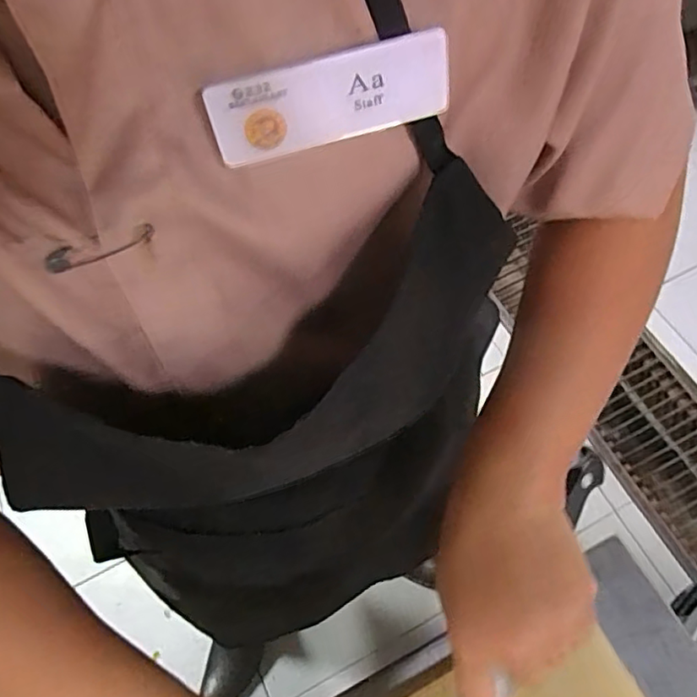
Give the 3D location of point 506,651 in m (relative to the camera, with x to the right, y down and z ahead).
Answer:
(0.075, 0.144, 0.272)

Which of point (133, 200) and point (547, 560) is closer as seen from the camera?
point (133, 200)

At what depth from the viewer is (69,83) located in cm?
16.2

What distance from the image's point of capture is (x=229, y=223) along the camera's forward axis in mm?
194

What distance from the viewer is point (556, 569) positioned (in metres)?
0.28

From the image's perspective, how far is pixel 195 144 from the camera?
185 mm

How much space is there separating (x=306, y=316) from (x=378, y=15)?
0.11 metres

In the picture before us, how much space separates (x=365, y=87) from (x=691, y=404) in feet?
4.97

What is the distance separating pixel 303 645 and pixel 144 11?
4.061 feet

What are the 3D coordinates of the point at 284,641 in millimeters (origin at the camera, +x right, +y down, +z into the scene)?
(-132, 603, 1184)

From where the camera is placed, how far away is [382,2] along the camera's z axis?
0.17 meters

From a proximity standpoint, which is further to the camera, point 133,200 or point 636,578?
point 636,578

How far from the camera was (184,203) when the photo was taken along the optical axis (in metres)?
0.19

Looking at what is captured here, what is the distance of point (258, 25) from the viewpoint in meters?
0.16

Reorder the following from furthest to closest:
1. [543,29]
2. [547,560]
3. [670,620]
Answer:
[670,620] → [547,560] → [543,29]

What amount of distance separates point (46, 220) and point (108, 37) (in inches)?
2.26

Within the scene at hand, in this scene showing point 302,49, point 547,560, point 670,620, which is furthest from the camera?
point 670,620

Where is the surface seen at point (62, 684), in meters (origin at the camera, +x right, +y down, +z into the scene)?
(-0.138, 0.162, 0.279)

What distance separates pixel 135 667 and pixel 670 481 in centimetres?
154.2

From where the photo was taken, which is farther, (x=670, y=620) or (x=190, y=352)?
(x=670, y=620)

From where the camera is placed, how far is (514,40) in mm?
192

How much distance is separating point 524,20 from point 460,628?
266mm

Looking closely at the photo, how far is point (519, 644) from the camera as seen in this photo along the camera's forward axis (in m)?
0.27
